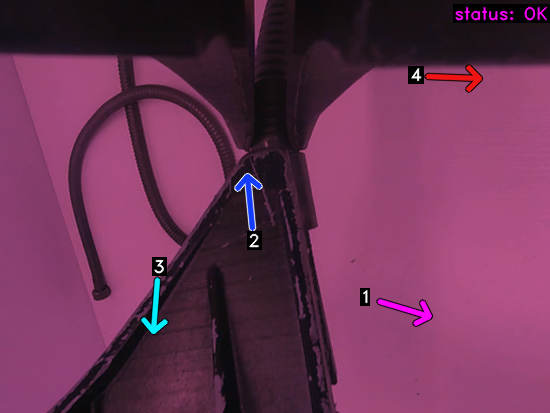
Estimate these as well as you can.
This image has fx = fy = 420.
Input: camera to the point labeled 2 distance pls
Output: roughly 113 mm
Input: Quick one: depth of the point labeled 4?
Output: roughly 281 mm
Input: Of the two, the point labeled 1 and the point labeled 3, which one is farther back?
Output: the point labeled 1
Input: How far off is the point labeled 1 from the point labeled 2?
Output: roughly 313 mm
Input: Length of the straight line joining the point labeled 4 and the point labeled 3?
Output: roughly 270 mm
